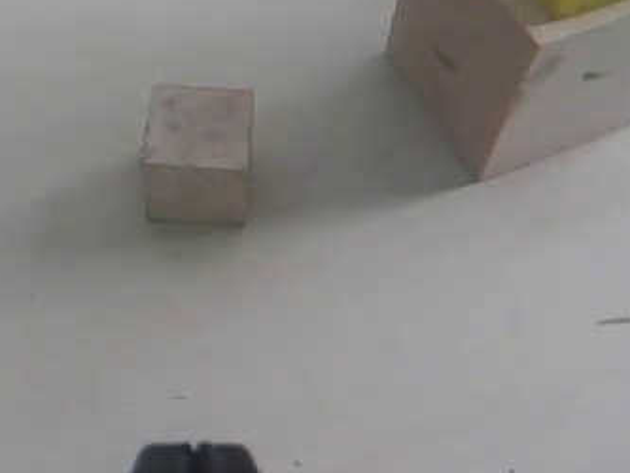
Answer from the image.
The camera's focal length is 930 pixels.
(1) Can you estimate how wide the smallest wood cube at <201, 152> actually is?
Solution: around 40 mm
(2) Depth to the smallest wood cube at <201, 152>, please.
Solution: around 343 mm
